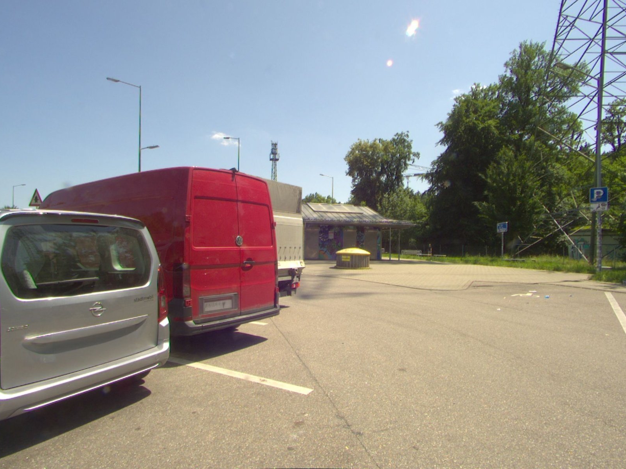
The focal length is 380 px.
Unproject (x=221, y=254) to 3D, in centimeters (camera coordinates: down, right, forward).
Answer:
(26, -125, 520)

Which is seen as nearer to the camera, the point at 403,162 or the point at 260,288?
the point at 260,288

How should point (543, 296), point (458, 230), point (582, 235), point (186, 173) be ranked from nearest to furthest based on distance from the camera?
1. point (186, 173)
2. point (543, 296)
3. point (582, 235)
4. point (458, 230)

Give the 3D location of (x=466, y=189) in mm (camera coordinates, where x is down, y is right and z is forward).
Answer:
(-5527, 19564, 49628)

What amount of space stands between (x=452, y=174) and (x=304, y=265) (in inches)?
1773

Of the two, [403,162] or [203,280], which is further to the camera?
[403,162]

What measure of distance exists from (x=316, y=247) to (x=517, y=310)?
69.1ft

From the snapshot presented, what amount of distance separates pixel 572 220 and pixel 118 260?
162 ft

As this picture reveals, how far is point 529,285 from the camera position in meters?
14.6

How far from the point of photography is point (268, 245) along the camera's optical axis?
604 cm

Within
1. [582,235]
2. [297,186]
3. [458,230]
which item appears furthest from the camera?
[458,230]

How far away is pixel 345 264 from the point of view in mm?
20929

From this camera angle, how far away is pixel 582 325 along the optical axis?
7299mm

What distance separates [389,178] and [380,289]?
171 feet

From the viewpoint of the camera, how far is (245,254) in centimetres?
554

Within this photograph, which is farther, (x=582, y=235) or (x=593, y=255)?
(x=582, y=235)

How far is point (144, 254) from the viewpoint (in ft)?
12.5

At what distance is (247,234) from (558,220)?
4789cm

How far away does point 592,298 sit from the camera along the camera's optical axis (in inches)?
436

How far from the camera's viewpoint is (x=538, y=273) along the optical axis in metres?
19.1

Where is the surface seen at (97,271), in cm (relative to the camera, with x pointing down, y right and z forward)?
(31, -192, 337)

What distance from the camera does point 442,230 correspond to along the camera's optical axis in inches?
2150

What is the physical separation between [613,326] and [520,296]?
4.21 metres
